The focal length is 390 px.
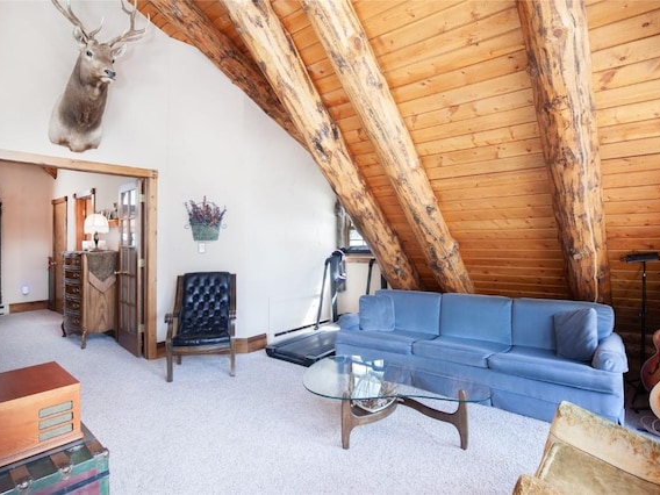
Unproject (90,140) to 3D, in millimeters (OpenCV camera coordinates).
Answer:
(-2332, -1044, 3782)

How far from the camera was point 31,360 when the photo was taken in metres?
4.29

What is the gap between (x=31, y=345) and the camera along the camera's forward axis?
16.0ft

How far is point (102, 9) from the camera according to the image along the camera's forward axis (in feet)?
13.0

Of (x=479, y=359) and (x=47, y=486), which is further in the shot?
(x=479, y=359)

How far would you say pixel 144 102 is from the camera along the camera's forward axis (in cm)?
422

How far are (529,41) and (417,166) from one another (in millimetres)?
1243

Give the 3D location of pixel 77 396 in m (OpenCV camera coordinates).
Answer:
(-1.01, 0.60, 1.56)

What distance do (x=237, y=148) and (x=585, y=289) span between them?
391 cm

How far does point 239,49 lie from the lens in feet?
14.0

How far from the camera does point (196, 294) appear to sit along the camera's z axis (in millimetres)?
4274

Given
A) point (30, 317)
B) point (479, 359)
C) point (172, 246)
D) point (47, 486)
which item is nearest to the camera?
point (47, 486)

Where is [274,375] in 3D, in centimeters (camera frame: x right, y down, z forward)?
(-54, 127, 383)

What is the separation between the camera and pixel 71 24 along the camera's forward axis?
3.75 m

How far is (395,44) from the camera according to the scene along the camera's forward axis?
2.62m

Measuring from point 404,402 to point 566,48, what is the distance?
2321 mm

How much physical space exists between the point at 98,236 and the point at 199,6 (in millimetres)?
3899

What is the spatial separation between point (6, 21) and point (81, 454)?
12.6ft

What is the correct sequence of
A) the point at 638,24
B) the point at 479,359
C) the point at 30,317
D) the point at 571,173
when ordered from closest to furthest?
the point at 638,24 < the point at 571,173 < the point at 479,359 < the point at 30,317

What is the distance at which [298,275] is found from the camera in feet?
17.7

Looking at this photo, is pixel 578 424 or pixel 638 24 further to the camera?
pixel 638 24

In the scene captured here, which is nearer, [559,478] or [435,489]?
[559,478]

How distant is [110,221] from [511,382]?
555 centimetres
